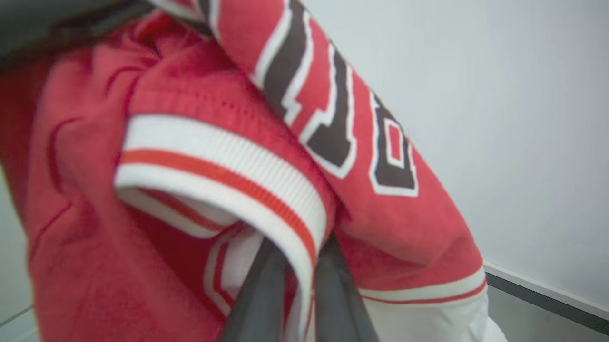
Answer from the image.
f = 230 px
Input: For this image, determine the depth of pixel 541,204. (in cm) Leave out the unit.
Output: 44.9
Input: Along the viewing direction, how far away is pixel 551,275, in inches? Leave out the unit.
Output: 19.1
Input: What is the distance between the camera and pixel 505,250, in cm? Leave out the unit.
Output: 53.5
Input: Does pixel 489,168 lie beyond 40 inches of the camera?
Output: No
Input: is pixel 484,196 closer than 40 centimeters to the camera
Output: No
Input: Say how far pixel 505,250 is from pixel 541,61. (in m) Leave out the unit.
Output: 0.413
